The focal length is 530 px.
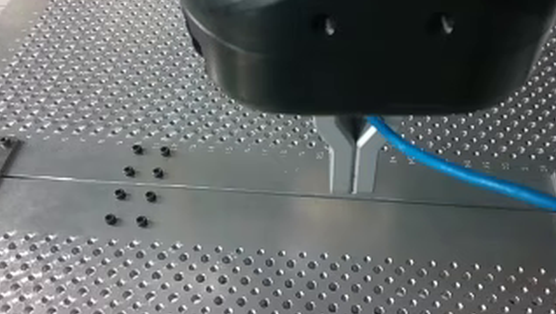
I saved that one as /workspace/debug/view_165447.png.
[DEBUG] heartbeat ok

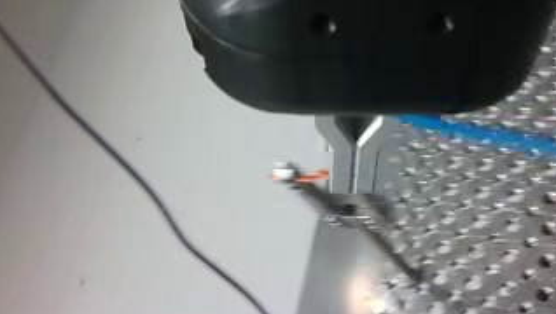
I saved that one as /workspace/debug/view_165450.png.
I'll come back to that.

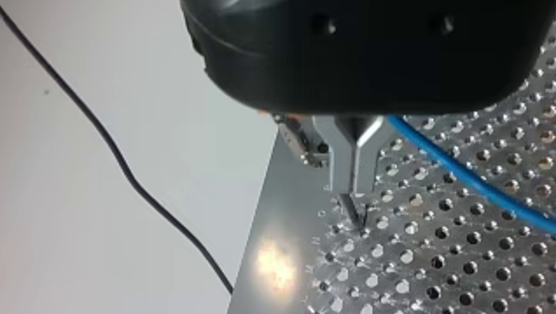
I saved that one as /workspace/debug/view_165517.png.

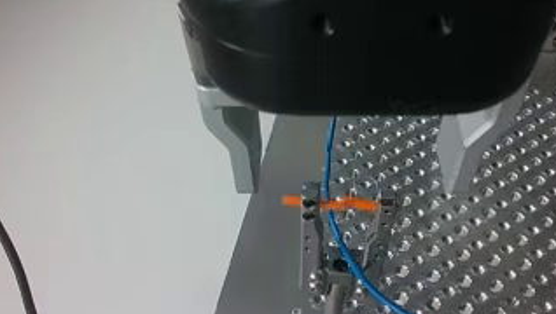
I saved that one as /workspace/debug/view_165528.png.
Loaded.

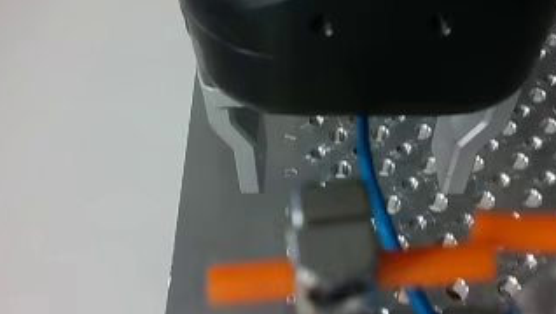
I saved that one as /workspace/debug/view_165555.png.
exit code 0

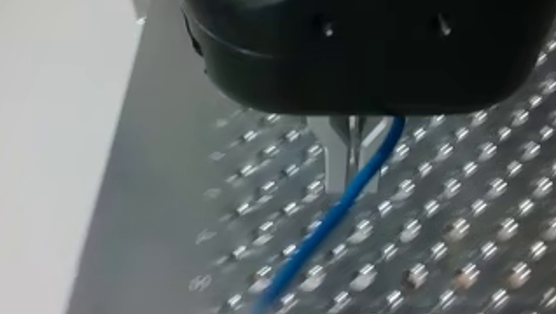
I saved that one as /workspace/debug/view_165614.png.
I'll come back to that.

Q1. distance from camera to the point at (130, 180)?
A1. About 0.239 metres

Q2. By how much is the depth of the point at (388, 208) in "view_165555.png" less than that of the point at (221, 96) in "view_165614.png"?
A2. 0.042 metres

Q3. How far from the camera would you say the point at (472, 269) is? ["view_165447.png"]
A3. About 0.481 metres

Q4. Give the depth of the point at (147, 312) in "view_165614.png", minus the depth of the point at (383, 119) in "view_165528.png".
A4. -0.242 metres

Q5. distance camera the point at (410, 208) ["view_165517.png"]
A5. About 0.360 metres

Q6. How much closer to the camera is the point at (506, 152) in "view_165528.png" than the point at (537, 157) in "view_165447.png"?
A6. 0.146 metres

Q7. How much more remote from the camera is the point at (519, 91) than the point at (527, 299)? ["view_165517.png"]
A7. About 0.053 metres

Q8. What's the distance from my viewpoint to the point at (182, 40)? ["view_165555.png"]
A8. About 0.344 metres

